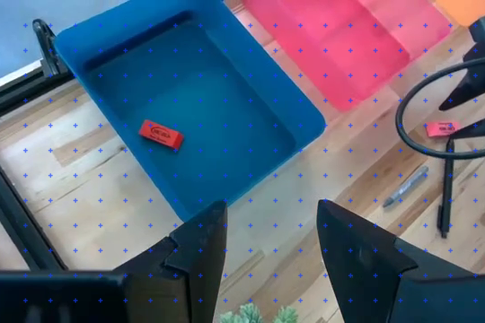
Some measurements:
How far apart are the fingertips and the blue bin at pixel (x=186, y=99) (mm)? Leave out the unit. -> 298
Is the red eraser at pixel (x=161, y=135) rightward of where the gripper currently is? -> no
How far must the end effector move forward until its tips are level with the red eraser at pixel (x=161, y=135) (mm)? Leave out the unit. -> 240
